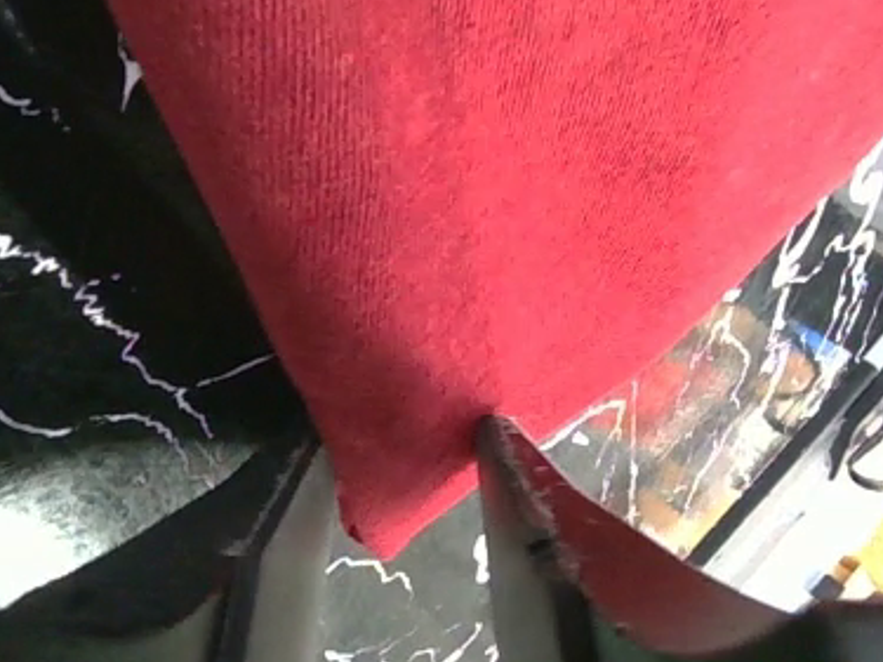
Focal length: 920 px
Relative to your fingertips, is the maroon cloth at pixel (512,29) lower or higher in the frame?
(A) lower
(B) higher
(B) higher
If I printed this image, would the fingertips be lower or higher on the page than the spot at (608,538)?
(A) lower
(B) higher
(B) higher
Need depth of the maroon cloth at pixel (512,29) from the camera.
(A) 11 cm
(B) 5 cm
(A) 11 cm
